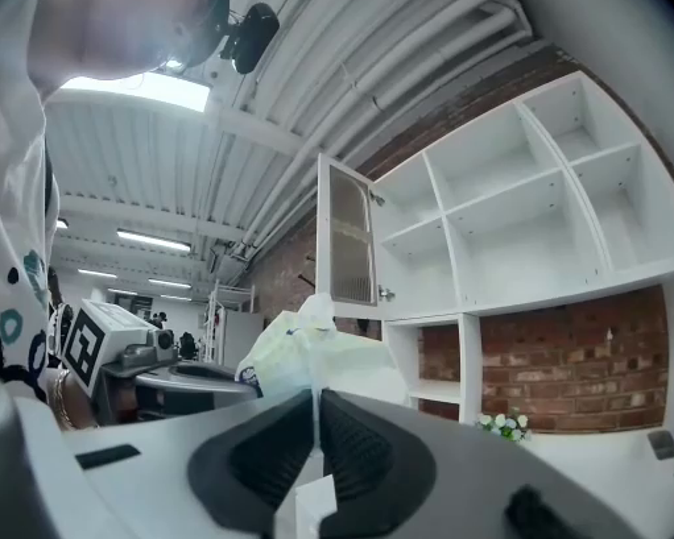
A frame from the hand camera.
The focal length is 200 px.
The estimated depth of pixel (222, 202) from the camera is 2.53 m.
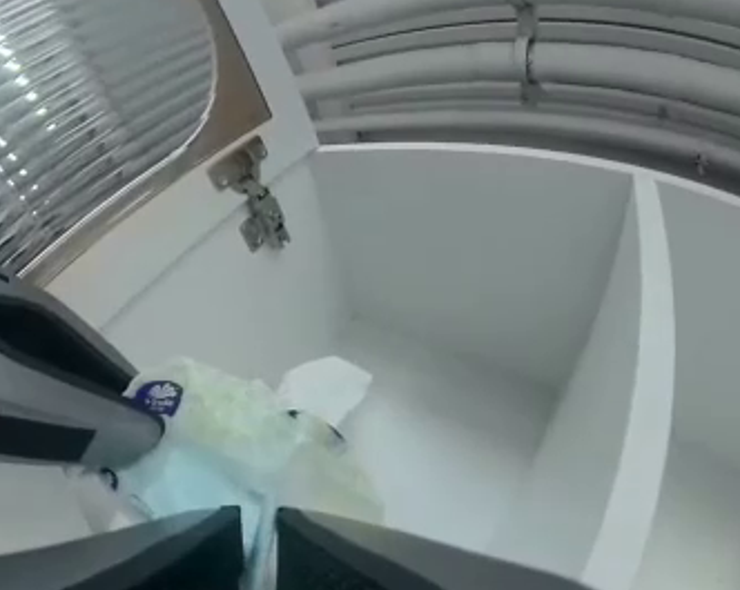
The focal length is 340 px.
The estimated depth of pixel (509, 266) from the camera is 0.30 m.
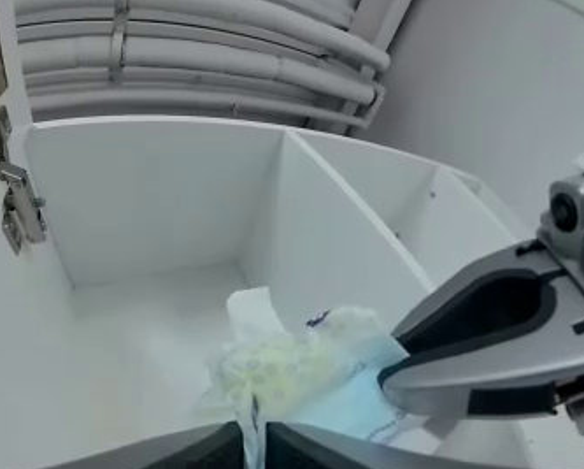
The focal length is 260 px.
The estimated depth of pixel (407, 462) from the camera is 0.05 m.
